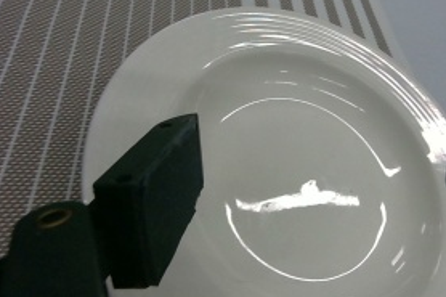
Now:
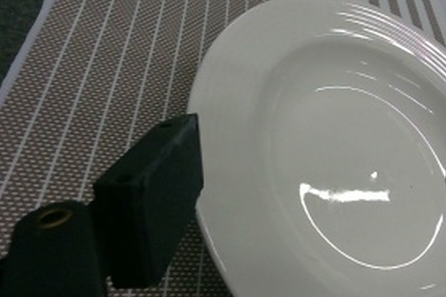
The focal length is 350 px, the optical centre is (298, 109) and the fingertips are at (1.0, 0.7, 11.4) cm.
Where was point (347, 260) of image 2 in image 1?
[279, 277]
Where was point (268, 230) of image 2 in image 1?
[181, 256]
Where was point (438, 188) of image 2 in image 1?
[379, 192]
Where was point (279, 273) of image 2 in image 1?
out of view
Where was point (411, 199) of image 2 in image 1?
[351, 207]
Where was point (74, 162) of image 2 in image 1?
out of view
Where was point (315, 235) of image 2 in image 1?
[243, 254]
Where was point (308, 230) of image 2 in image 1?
[236, 251]
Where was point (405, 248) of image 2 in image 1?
[343, 257]
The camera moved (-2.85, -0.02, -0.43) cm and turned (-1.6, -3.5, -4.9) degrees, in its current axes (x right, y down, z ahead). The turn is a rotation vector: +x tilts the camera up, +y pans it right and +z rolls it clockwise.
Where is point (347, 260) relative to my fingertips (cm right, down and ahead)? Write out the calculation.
Same point in image 1: (279, 277)
Lens distortion: small
With the camera's turn undone = (279, 277) rotated by (1.6, 3.5, 4.9) degrees = (287, 263)
Parallax in x = 287 − 347 = -60 px
Pixels from centre = 287 − 298 = -11 px
Depth = (focal length × move right − pixels from centre × move ahead) / parallax = (350 × (-2.85) − (-11) × (-0.43)) / (-60) = (-997.5 − 4.73) / (-60) = -1002.23 / (-60) = 16.7 cm
Right of the camera = (x − centre x) × depth / focal length = (347 − 298) × 16.7 / 350 = 2.3 cm
Down from the camera = (y − centre y) × depth / focal length = (260 − 109) × 16.7 / 350 = 7.2 cm
From the fingertips = (right, down, depth) − fingertips = (2.3, 7.2, 16.7) − (1.0, 0.7, 11.4) = (1.3, 6.5, 5.3) cm
Between the fingers? no
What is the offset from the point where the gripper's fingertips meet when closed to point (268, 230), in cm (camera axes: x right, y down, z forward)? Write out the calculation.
Same point in image 1: (181, 256)
Lens distortion: small
With the camera's turn undone = (181, 256) rotated by (1.6, 3.5, 4.9) degrees = (194, 233)
Parallax in x = 194 − 268 = -74 px
Pixels from centre = 194 − 298 = -104 px
Depth = (focal length × move right − pixels from centre × move ahead) / parallax = (350 × (-2.85) − (-104) × (-0.43)) / (-74) = (-997.5 − 44.72) / (-74) = -1042.22 / (-74) = 14.1 cm
Right of the camera = (x − centre x) × depth / focal length = (268 − 298) × 14.1 / 350 = -1.2 cm
Down from the camera = (y − centre y) × depth / focal length = (230 − 109) × 14.1 / 350 = 4.9 cm
From the fingertips = (right, down, depth) − fingertips = (-1.2, 4.9, 14.1) − (1.0, 0.7, 11.4) = (-2.2, 4.2, 2.7) cm
Between the fingers? no
